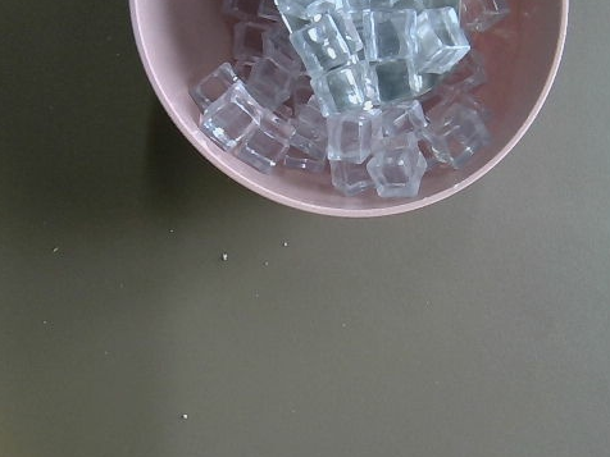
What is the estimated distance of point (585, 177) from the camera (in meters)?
0.376

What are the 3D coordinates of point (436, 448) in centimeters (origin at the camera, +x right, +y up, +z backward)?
(8.3, -14.0, -37.4)

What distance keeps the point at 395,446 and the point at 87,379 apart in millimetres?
193

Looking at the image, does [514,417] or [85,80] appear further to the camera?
[514,417]

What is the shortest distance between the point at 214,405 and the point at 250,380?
0.026m

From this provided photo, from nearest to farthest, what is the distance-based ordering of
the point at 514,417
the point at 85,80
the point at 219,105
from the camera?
the point at 219,105, the point at 85,80, the point at 514,417

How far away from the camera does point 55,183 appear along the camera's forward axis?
1.155 feet

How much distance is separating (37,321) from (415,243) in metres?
0.232

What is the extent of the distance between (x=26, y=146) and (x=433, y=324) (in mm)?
268

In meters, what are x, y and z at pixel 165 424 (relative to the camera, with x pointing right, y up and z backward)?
(-0.084, -0.119, -0.361)

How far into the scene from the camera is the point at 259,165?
30.4 cm

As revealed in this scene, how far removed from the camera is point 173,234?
358mm

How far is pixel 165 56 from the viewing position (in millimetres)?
281

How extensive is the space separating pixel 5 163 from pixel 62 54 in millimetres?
72

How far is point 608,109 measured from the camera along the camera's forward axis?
37.6 centimetres

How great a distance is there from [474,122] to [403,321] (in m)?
0.139

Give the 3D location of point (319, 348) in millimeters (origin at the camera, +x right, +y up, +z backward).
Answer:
(9, -75, -367)

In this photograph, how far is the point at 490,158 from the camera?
274mm

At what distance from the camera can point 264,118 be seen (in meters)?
0.299

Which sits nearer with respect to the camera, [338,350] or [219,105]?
[219,105]

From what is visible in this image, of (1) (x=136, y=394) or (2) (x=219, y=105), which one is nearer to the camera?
(2) (x=219, y=105)

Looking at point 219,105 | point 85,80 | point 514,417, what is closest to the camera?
point 219,105

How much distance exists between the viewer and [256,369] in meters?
0.364
